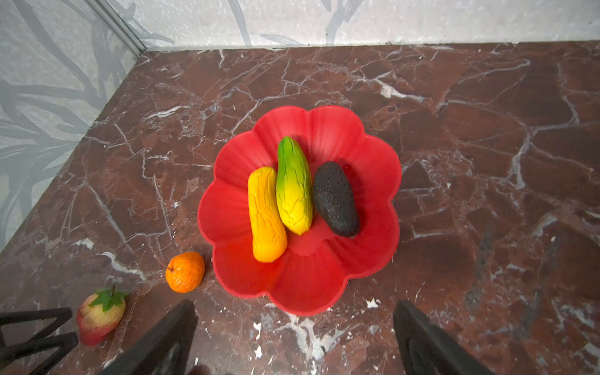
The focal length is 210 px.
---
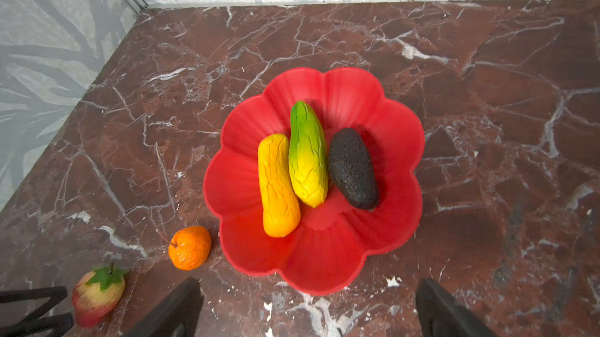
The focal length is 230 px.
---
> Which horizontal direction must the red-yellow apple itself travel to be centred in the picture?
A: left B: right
B: right
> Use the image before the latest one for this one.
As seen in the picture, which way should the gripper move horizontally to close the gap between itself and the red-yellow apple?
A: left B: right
A: left
